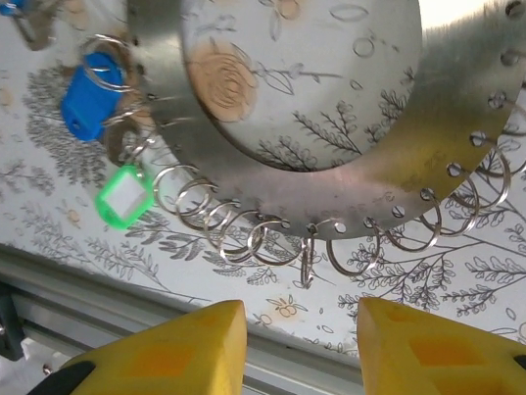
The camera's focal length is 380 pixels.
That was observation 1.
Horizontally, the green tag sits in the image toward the left.
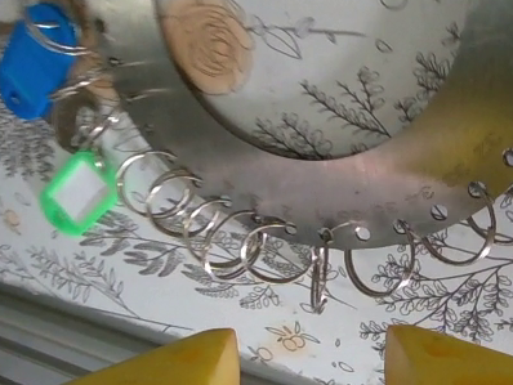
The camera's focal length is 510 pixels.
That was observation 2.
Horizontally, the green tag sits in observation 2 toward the left.
